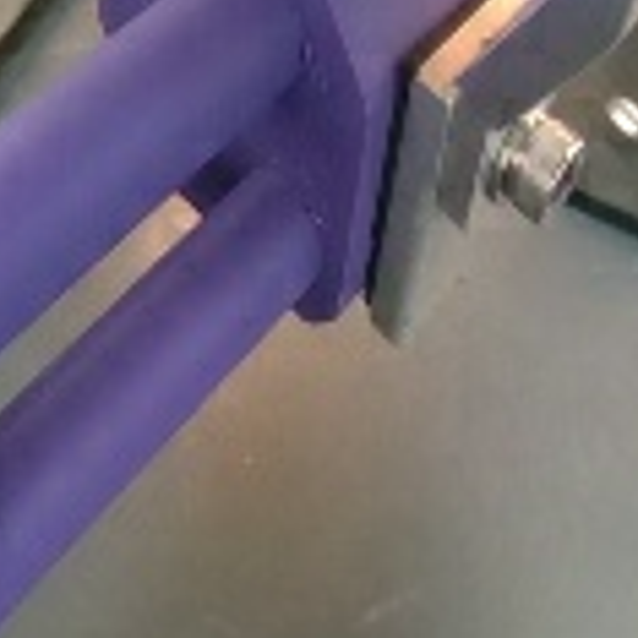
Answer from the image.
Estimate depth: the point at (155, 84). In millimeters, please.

Around 101 millimeters

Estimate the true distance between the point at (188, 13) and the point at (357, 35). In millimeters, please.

Around 22 millimeters

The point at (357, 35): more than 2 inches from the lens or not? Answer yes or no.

Yes

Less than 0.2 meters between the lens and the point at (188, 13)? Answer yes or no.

Yes

